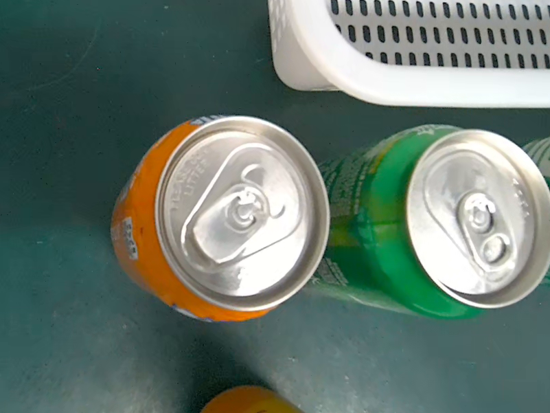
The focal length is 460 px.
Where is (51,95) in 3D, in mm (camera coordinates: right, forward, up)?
(-117, 221, 55)

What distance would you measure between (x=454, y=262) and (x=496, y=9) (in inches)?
9.16

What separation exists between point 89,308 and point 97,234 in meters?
0.04

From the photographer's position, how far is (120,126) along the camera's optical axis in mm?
235

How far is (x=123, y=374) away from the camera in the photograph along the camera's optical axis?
0.740 feet

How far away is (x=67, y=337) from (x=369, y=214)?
0.15 meters

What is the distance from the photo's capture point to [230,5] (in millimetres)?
266

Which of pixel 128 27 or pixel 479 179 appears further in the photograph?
pixel 128 27

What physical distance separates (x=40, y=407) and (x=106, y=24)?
190 millimetres

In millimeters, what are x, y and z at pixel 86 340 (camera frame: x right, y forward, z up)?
(-94, 219, -63)

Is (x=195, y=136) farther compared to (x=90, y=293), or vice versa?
(x=90, y=293)

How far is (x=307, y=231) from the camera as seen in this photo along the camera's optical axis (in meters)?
0.15

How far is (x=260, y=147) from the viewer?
0.14 metres

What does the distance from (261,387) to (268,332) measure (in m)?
0.03

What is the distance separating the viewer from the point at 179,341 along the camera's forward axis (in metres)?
0.24

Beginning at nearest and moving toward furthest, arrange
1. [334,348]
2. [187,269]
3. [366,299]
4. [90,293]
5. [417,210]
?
1. [187,269]
2. [417,210]
3. [366,299]
4. [90,293]
5. [334,348]

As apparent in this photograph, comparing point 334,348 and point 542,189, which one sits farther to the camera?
point 334,348

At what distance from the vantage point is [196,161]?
134 millimetres

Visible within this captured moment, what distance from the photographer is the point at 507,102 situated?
195 millimetres

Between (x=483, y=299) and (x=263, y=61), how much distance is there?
16.3 centimetres

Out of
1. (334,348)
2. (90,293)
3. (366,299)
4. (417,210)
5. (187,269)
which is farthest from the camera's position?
(334,348)

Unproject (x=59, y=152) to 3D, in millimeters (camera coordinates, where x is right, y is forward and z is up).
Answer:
(-112, 221, 26)

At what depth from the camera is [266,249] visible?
0.14 metres
